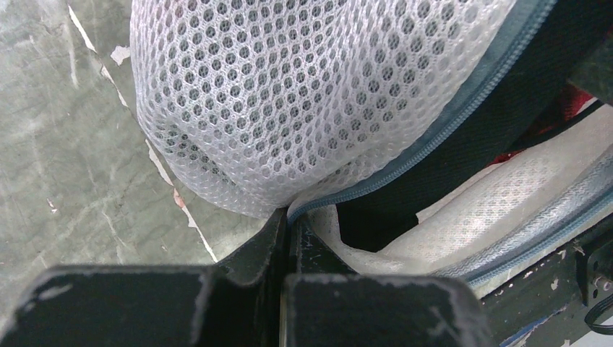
I need to know if the spot at pixel (290, 17) is closer than 19 cm to the camera. (yes/no)
Yes
Tell me the distance from the viewpoint to the spot at pixel (500, 40). Tell me briefly.
7.2 cm from the camera.
If I'm looking through this camera, how far away is the spot at pixel (46, 89)? Tell me briefly.
Looks like 12.7 cm.
